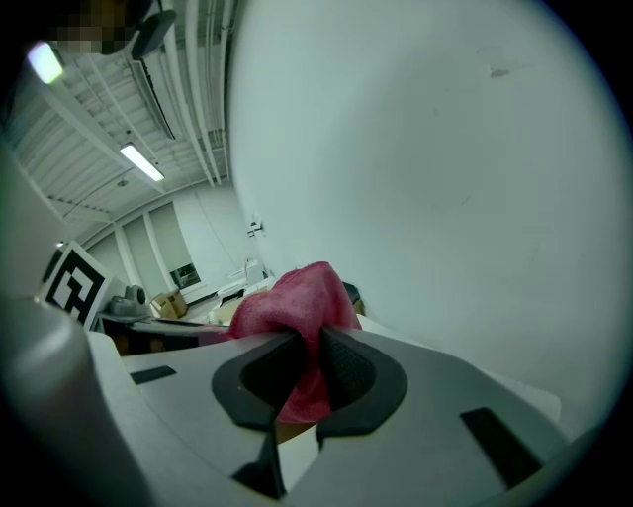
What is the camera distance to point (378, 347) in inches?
2.61

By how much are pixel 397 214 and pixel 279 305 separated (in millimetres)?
258

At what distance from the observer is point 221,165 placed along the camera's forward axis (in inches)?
97.03

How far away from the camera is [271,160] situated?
0.687 metres

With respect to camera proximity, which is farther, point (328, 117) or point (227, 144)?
point (227, 144)

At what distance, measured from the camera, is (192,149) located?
181.7 cm

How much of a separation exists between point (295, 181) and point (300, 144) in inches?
6.04

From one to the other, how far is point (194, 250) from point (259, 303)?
12.989 feet

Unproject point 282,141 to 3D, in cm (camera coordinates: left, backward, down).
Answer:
(12.9, -51.3, -43.7)

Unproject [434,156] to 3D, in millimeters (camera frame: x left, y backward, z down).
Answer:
(-172, -158, -133)

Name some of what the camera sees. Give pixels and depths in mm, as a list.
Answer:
- cloth (292, 318): 94 mm

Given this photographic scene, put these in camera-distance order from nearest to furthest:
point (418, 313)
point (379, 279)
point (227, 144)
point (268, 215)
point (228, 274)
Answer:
point (418, 313) < point (379, 279) < point (268, 215) < point (227, 144) < point (228, 274)

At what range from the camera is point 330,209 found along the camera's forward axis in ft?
1.397

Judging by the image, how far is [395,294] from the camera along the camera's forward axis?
0.320 m

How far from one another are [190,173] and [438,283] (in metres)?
3.969

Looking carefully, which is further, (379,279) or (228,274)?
(228,274)

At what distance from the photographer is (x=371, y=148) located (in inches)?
9.38

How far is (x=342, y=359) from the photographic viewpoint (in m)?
0.073
